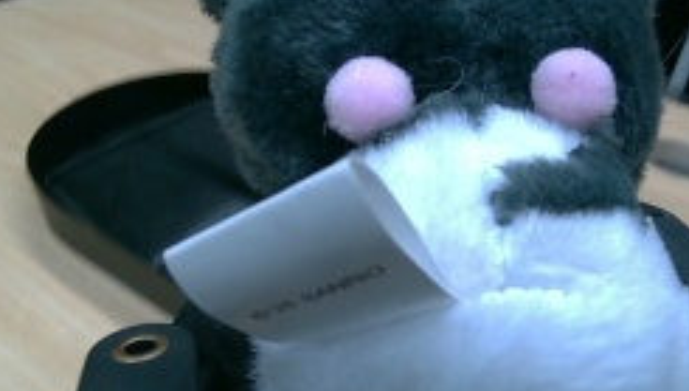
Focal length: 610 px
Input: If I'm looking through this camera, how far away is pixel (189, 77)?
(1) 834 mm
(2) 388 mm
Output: 2
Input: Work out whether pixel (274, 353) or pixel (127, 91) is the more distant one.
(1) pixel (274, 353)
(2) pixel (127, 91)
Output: 2
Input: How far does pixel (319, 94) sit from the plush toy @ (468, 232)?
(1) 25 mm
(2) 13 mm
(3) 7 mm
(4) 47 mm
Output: 1
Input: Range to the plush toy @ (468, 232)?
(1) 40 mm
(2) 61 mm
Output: 2
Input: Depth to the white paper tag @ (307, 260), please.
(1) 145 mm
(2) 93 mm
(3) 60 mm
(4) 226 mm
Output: 3
